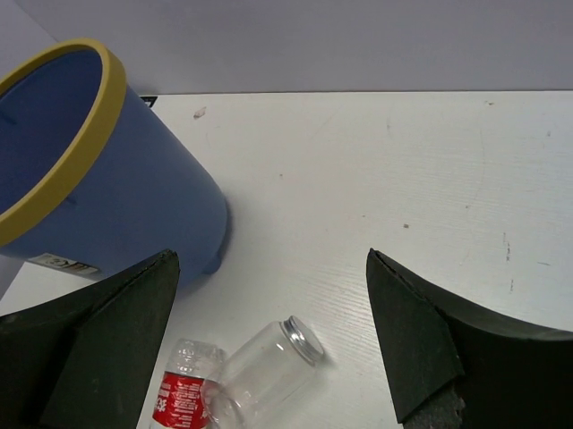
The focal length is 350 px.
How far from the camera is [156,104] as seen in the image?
30.56 inches

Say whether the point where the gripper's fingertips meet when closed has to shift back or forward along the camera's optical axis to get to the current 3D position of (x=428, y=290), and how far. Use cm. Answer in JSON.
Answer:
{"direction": "back", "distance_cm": 5.0}

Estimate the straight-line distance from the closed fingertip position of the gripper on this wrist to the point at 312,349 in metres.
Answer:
0.247

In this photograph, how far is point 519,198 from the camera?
0.395 metres

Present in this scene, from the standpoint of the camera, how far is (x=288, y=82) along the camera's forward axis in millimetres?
598

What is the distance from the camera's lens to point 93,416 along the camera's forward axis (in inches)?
3.40

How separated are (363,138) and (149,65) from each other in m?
0.476

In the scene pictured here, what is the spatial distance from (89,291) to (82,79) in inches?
16.77

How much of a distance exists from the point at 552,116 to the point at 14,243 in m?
0.593

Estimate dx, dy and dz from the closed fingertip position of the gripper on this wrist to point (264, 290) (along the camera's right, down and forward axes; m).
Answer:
(-0.023, 0.078, 0.319)

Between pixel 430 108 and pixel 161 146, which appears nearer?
pixel 161 146

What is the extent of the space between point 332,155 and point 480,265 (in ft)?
0.823

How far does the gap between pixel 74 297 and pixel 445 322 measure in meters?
0.093

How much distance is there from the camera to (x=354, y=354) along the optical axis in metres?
0.390

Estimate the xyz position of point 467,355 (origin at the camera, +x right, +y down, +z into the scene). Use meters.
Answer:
(0.035, 0.026, 0.067)

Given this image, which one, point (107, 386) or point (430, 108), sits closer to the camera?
point (107, 386)

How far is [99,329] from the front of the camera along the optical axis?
3.46 inches

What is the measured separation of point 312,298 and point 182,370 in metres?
0.173

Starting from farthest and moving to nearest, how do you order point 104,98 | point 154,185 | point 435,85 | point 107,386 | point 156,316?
point 435,85 > point 154,185 > point 104,98 > point 156,316 > point 107,386

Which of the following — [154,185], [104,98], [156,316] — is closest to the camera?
[156,316]

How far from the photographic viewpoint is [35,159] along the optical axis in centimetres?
45.6

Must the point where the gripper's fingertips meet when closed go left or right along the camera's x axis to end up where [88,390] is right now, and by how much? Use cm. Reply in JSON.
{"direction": "left", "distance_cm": 4.1}

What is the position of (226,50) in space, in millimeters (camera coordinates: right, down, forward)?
(-102, -285, 586)

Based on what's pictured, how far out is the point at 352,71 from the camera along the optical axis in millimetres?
526

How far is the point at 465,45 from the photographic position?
42.5 cm

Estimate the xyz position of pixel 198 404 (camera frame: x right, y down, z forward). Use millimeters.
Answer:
(-99, 207, 389)

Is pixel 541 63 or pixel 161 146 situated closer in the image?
pixel 161 146
